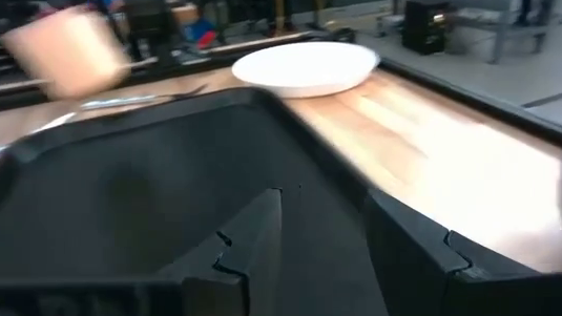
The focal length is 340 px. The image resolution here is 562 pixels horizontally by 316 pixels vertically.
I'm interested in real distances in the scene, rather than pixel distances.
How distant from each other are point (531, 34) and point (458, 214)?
3835 millimetres

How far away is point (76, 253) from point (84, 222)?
4.1 centimetres

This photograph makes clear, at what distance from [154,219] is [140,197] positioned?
1.72 inches

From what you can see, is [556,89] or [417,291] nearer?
[417,291]

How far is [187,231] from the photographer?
30.5cm

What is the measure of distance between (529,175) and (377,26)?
446.3 cm

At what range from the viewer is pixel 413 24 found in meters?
3.349

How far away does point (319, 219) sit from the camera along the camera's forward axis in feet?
0.978

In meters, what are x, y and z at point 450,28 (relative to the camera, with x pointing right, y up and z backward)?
(1.689, 1.291, -3.283)

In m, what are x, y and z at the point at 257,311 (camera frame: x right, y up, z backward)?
(-0.005, -0.033, -0.075)

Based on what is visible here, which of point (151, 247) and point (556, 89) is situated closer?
point (151, 247)

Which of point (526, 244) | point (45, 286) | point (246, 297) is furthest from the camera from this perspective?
point (526, 244)

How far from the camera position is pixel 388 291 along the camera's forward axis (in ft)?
0.284

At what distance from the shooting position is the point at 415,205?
0.304 m

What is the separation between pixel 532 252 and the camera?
0.814ft

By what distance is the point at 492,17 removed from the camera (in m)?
3.268

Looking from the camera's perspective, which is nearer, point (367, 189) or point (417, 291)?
point (417, 291)

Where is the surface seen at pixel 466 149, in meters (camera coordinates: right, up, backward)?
(0.208, 0.009, -0.371)

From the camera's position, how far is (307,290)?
0.241m

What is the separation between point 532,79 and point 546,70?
260 millimetres

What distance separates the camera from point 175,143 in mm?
444

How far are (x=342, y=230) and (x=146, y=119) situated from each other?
34.9 centimetres

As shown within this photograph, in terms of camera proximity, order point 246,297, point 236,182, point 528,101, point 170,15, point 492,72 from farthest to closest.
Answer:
point 492,72
point 528,101
point 170,15
point 236,182
point 246,297
